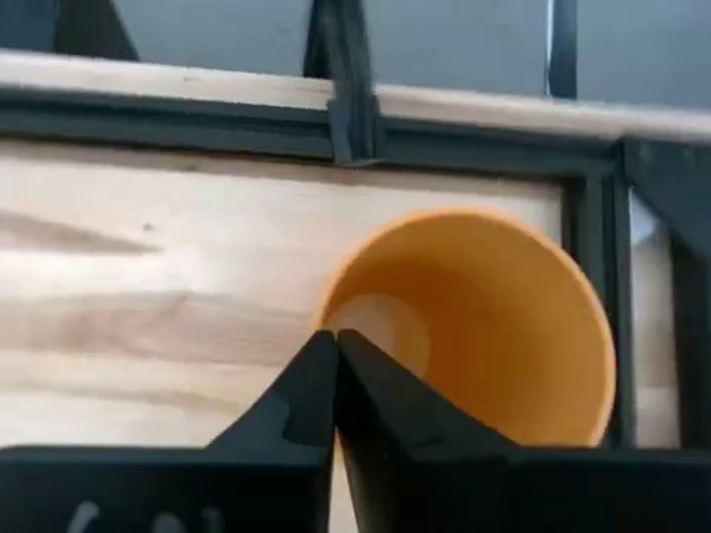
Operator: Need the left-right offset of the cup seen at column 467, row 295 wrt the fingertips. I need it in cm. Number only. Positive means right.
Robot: 5.1
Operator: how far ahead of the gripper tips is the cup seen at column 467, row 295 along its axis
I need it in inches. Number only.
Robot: 2.3
